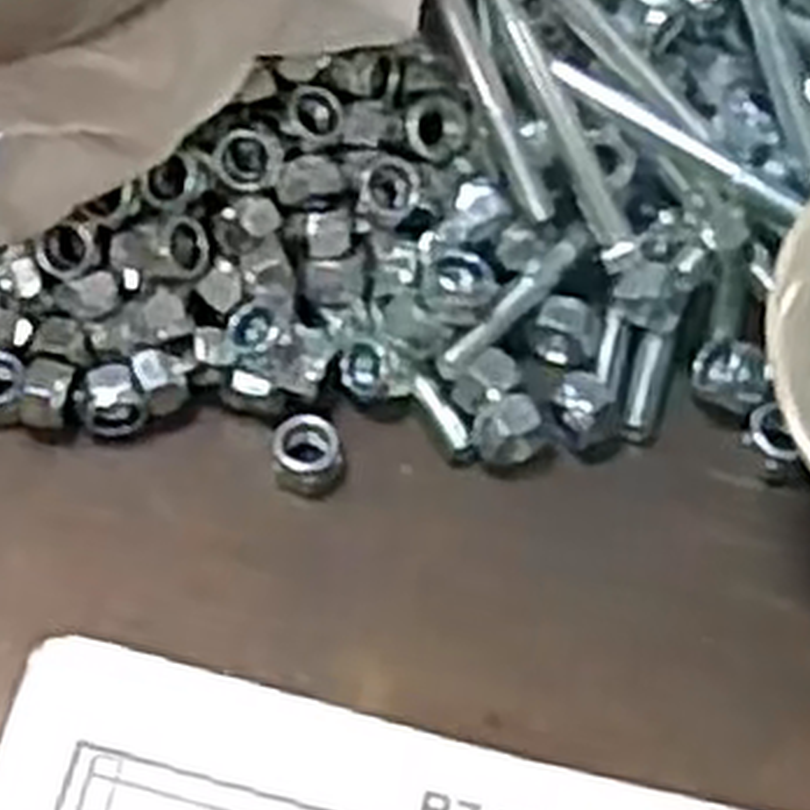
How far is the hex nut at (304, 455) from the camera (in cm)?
42.4
